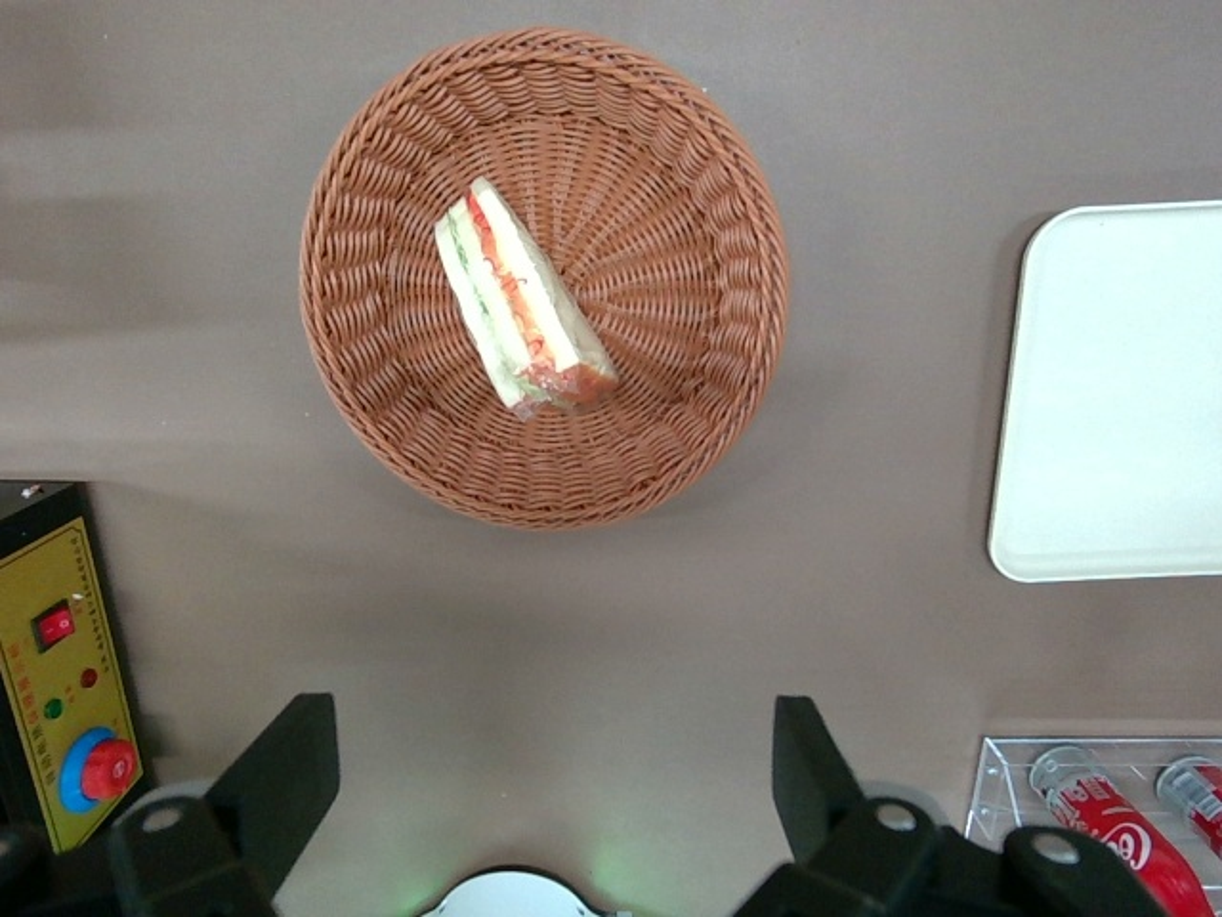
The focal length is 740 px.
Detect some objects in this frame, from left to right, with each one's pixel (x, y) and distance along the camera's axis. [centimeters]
yellow black control box: [71, 757]; 53.1 cm
wrapped sandwich: [533, 342]; 38.6 cm
brown wicker basket: [653, 209]; 46.2 cm
clear plastic container: [1003, 801]; 62.5 cm
red soda can: [1075, 788]; 58.5 cm
white tray: [1110, 465]; 52.9 cm

